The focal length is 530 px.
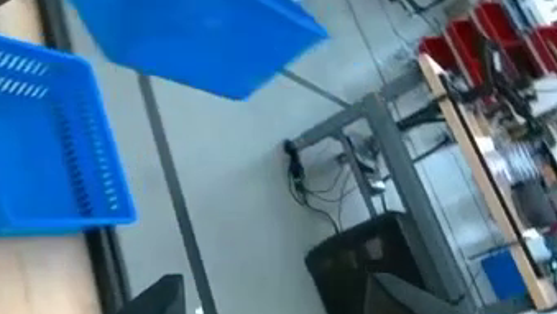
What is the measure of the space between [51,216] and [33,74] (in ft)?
0.36

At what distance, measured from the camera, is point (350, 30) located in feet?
16.74

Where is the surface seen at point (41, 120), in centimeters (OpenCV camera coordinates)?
(-19.8, -3.1, 43.4)

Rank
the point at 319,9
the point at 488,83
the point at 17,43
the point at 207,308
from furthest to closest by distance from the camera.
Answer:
1. the point at 319,9
2. the point at 488,83
3. the point at 207,308
4. the point at 17,43

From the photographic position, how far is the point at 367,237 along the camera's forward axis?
2401 mm

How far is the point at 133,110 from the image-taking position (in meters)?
1.98

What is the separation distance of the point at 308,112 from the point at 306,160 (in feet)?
1.76

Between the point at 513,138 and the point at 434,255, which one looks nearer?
the point at 434,255

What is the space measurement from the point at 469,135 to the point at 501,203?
12.07 inches

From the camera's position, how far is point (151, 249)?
5.662 feet

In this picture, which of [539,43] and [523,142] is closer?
[523,142]

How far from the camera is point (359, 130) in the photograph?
3.03m

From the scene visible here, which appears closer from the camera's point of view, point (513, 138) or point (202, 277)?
point (202, 277)

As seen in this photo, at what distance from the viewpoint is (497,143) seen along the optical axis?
2.61m

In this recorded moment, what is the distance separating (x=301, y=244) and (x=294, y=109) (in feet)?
3.23

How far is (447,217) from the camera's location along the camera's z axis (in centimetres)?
267.9

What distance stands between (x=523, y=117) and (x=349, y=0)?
111.57 inches

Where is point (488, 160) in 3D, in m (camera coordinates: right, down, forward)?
(0.868, 0.020, 2.328)

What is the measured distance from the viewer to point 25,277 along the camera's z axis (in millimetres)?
363

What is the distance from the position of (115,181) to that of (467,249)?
2.44 metres

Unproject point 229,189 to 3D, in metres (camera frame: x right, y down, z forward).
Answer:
(-0.211, 0.141, 2.253)

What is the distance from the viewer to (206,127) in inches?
92.02

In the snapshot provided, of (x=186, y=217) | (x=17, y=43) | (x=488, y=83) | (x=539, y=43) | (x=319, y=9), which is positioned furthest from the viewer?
(x=319, y=9)
